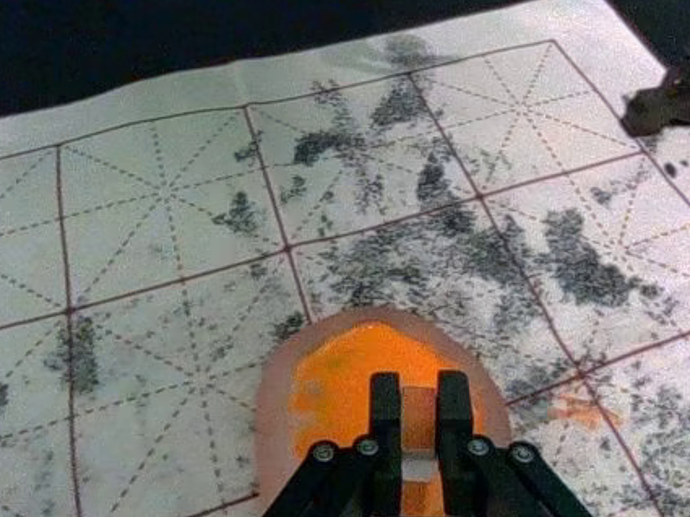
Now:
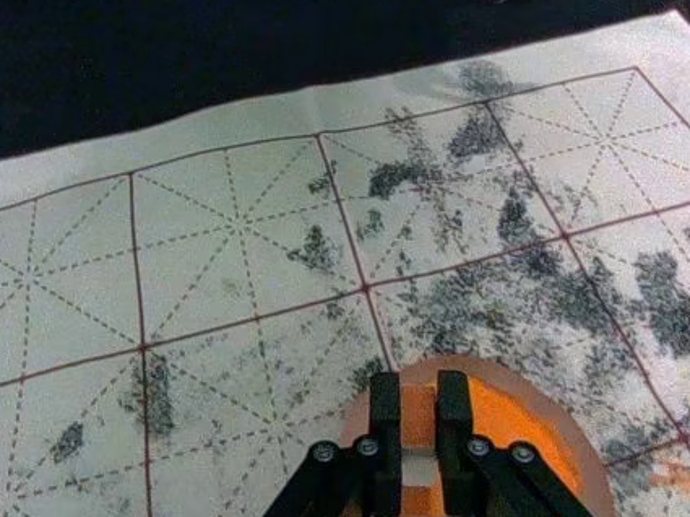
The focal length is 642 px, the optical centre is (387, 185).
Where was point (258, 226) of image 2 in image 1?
[185, 193]
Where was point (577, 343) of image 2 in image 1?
[487, 294]
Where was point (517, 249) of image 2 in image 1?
[434, 209]
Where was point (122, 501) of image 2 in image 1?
[46, 454]
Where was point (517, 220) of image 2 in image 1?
[434, 183]
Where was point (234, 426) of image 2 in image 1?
[158, 380]
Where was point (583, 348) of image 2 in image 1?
[493, 298]
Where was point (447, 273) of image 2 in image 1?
[366, 233]
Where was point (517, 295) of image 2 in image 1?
[432, 251]
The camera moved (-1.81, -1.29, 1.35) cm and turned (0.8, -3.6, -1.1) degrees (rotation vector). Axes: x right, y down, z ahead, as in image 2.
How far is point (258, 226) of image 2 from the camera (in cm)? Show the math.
Same point in image 1: (185, 193)
Lens distortion: small
Corrected for the turn = (185, 193) rotated by (-0.8, 3.6, 1.1) degrees = (228, 198)
Parallax in x = 228 - 258 = -30 px
Pixels from centre = 228 - 387 = -159 px
Depth = (focal length * move right - pixels from centre * move ahead) / parallax = (642 * (-1.81) - (-159) * 1.35) / (-30) = (-1162.02 - (-214.65)) / (-30) = -947.37 / (-30) = 31.6 cm
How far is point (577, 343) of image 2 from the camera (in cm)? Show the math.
Same point in image 1: (487, 294)
Lens distortion: small
Corrected for the turn = (487, 294) rotated by (-0.8, 3.6, 1.1) degrees = (527, 307)
Parallax in x = 527 - 577 = -50 px
Pixels from centre = 527 - 387 = 140 px
Depth = (focal length * move right - pixels from centre * move ahead) / parallax = (642 * (-1.81) - 140 * 1.35) / (-50) = (-1162.02 - 189) / (-50) = -1351.02 / (-50) = 27.0 cm
